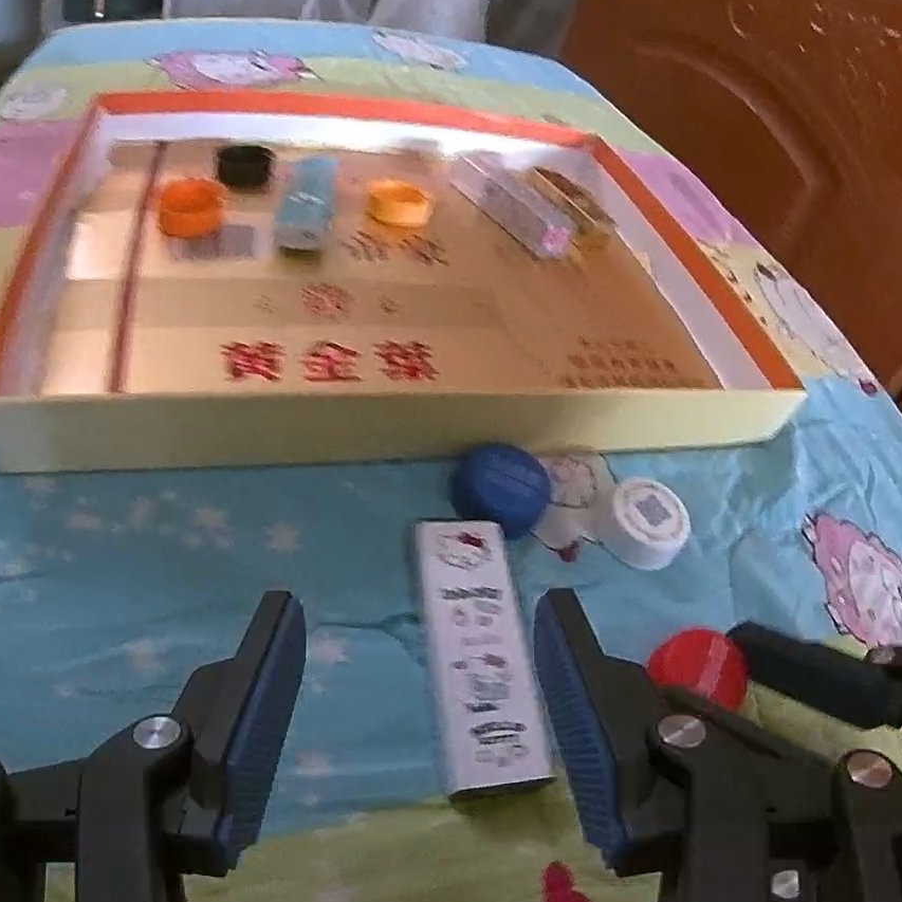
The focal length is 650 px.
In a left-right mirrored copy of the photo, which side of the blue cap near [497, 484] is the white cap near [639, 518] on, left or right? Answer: left
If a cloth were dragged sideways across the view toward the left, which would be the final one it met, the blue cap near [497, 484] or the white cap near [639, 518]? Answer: the blue cap
